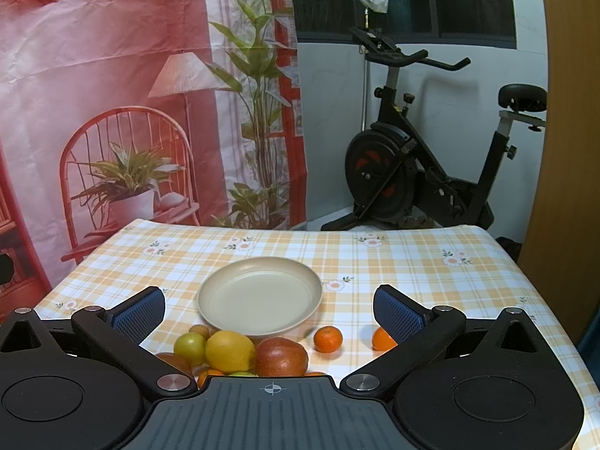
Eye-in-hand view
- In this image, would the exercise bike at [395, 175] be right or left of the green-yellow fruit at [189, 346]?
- Right
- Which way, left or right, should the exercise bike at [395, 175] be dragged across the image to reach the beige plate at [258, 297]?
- Left
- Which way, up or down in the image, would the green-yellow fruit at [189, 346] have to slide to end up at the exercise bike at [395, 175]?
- Up
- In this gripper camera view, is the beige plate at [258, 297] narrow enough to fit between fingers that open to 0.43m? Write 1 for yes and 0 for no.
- 1
